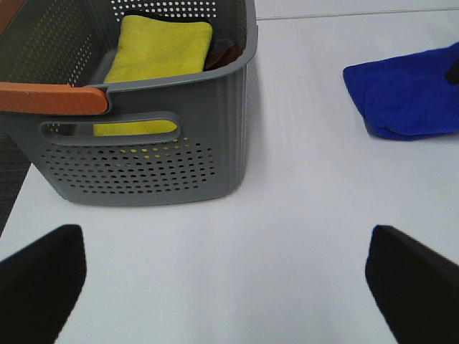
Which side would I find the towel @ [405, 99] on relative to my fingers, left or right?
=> Right.
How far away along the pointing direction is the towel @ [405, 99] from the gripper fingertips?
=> Approximately 36.0 centimeters.
